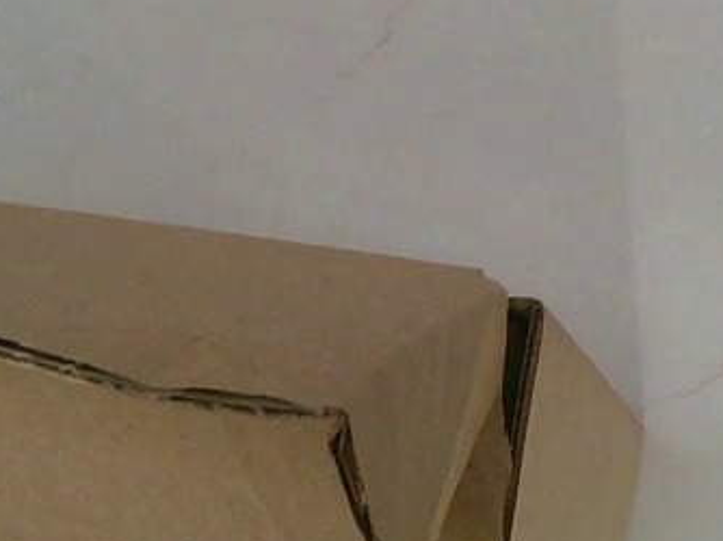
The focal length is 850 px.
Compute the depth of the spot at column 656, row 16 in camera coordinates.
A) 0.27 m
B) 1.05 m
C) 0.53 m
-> A)
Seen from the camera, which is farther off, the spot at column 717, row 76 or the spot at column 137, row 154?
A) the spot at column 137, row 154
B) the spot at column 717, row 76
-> A)
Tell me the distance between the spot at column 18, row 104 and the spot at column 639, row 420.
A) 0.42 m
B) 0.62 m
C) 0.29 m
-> C)
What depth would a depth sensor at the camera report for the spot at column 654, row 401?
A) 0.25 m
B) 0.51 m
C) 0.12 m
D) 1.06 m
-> A)
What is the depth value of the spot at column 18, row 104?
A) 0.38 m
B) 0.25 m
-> A)
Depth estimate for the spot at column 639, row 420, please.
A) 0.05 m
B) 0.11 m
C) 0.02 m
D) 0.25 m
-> D)
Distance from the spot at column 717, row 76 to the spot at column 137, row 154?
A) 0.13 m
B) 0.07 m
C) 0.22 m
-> C)
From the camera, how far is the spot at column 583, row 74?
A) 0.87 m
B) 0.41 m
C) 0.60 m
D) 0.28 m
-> D)
